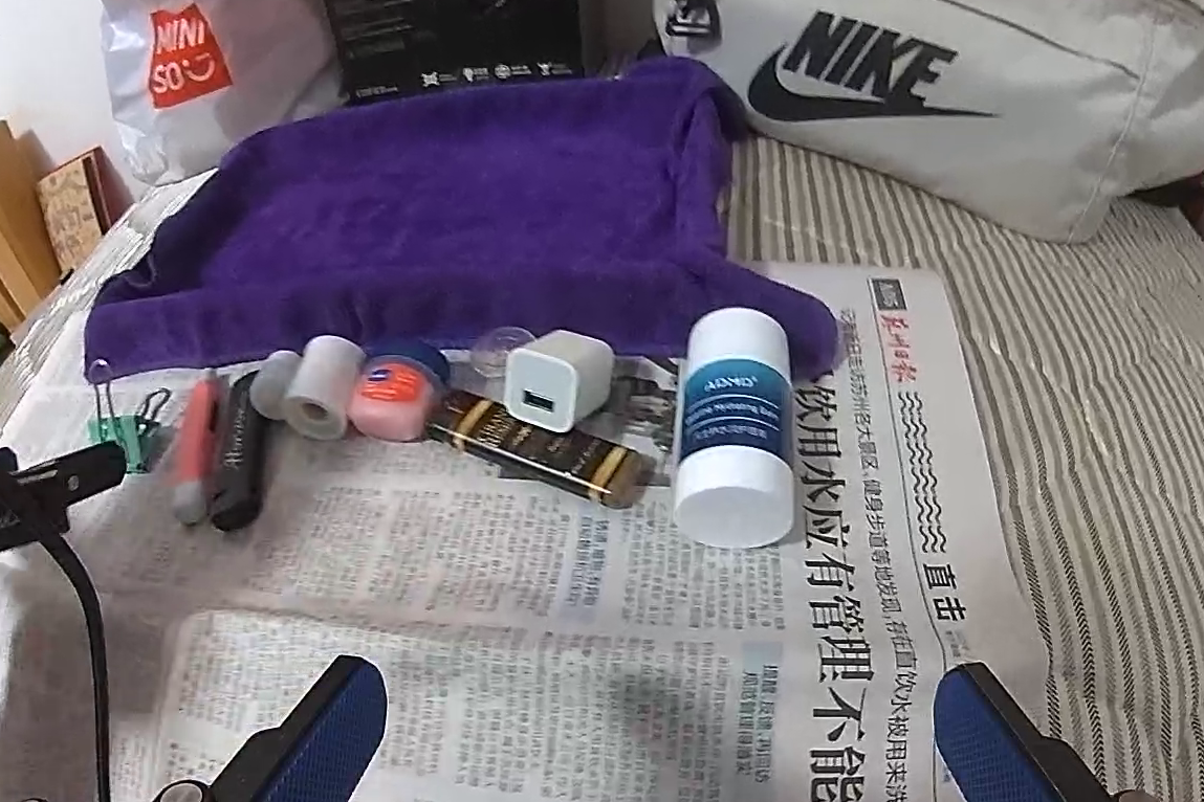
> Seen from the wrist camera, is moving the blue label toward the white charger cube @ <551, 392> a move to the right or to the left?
left
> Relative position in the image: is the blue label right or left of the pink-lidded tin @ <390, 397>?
right
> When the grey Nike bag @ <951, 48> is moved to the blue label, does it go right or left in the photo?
left
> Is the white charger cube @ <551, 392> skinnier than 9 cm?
yes
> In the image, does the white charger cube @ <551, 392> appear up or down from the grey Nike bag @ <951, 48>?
down
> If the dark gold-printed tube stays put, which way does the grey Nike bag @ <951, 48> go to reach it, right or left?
left
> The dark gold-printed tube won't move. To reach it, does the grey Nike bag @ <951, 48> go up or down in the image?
down
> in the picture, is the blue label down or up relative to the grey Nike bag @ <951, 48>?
down
